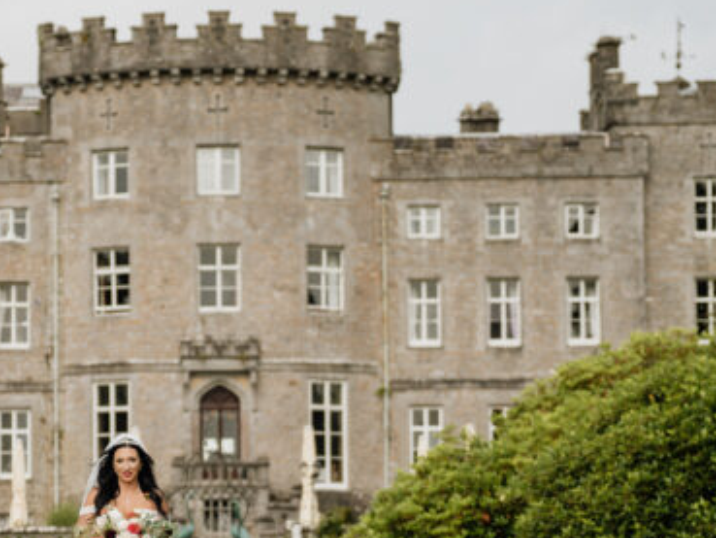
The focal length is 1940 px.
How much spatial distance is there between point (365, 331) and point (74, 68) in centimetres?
914

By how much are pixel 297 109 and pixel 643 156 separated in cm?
834

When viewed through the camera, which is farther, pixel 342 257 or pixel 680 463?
pixel 342 257

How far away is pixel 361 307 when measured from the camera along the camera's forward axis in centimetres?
4537

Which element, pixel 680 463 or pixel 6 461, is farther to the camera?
pixel 6 461

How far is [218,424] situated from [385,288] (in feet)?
17.0

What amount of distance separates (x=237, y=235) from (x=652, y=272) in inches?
394

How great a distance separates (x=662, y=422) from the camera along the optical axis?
23028 millimetres

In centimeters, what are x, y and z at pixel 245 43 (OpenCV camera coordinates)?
(-259, -517, 4467)

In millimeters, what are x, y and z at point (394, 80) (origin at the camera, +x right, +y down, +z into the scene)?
(861, -4437, 46100)

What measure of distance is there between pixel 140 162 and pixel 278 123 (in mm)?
3297

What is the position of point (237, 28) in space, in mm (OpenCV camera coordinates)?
(-2769, -5526, 44706)

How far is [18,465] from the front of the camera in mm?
39709

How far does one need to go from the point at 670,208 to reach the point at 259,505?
12.8 metres

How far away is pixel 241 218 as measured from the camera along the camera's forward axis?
146 ft

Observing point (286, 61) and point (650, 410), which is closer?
point (650, 410)

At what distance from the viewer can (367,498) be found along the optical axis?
144 feet

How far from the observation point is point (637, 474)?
22686mm

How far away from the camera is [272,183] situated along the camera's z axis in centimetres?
4470

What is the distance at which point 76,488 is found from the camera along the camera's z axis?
144 ft

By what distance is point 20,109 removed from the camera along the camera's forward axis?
50.9 meters
